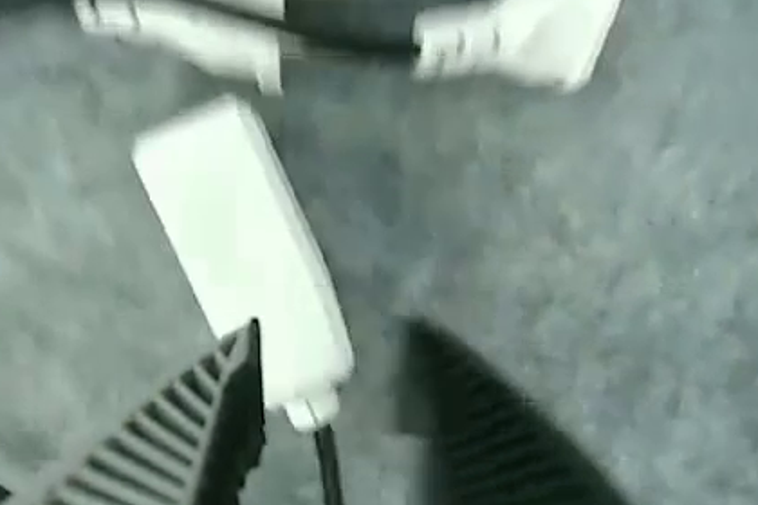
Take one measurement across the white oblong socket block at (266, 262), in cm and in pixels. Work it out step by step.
True size ~ 2.2 cm
Edge pixels: (195, 296), (315, 239)
Size in the image = sqrt((315 - 195)**2 + (296 - 239)**2) = 133 px
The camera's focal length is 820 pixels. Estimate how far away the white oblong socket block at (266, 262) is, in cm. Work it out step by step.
Depth = focal length * true size / size in the image = 820 * 2.2 / 133 = 13.6 cm
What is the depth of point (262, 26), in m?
0.135
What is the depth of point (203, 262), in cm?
13.5
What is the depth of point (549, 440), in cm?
9.7
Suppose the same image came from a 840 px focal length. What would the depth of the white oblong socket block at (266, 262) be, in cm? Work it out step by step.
Depth = focal length * true size / size in the image = 840 * 2.2 / 133 = 13.9 cm
